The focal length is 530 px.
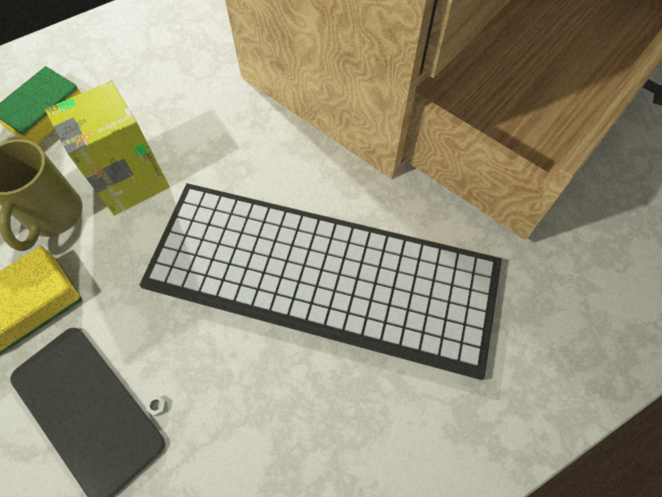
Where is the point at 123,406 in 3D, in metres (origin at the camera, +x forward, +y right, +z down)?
(0.494, -0.196, 0.149)

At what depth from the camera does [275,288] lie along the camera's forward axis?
1.760ft

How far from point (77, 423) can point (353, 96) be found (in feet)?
1.367

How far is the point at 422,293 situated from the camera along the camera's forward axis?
53.4 centimetres

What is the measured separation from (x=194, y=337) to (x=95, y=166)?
7.74 inches

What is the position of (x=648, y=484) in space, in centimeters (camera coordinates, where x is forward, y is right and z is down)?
(108.5, 64.7, 48.0)

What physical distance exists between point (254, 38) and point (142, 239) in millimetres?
258

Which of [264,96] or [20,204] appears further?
[264,96]

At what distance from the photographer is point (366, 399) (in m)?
0.505

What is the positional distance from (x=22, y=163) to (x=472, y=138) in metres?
0.468

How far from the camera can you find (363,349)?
0.526 m

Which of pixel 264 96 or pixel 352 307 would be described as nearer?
pixel 352 307

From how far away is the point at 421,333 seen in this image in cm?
51.6

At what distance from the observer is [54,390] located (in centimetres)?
50.0

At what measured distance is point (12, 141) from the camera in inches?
20.81

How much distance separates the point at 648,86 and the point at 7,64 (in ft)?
2.579

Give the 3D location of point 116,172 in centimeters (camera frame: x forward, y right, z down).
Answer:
(54.0, -22.2, -7.9)

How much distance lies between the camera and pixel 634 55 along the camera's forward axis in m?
0.675

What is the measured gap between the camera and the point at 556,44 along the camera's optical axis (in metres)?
0.684

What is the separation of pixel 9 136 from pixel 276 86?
336mm
